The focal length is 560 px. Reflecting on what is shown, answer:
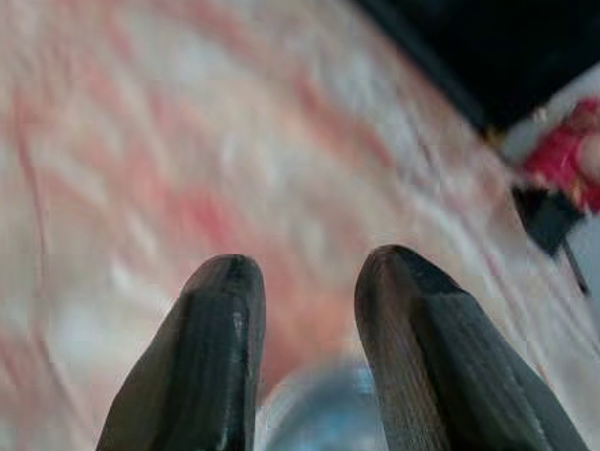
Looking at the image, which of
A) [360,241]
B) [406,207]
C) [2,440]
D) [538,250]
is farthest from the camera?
[538,250]

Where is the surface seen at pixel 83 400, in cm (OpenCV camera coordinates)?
(-7.0, 5.6, 17.4)

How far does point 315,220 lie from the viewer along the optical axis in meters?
0.342

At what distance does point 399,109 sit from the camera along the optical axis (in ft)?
2.051

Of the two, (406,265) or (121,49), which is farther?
(121,49)

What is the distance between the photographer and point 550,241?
2.409 ft

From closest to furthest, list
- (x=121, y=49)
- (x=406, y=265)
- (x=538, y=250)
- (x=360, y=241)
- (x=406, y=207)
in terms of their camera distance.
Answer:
1. (x=406, y=265)
2. (x=121, y=49)
3. (x=360, y=241)
4. (x=406, y=207)
5. (x=538, y=250)

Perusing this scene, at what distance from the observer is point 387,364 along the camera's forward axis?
8.2 centimetres

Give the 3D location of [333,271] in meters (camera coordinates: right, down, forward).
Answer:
(0.019, 0.027, 0.324)

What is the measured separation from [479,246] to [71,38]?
41.1cm

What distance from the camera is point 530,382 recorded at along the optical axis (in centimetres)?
6.7

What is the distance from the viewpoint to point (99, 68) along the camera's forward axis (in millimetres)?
276

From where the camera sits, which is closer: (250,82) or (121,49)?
(121,49)

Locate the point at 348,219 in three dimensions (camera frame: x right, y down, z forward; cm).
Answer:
(3.2, -0.4, 37.6)

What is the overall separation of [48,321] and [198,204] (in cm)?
10.6

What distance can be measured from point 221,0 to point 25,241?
311 mm

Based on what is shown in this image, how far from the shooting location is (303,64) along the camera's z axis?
486mm

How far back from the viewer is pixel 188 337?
0.068 metres

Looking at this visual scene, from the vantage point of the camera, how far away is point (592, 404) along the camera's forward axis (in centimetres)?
52.0

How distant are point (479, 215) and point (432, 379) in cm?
56.8

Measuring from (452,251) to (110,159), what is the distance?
326mm

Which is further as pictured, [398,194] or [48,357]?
[398,194]

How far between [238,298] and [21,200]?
155 mm
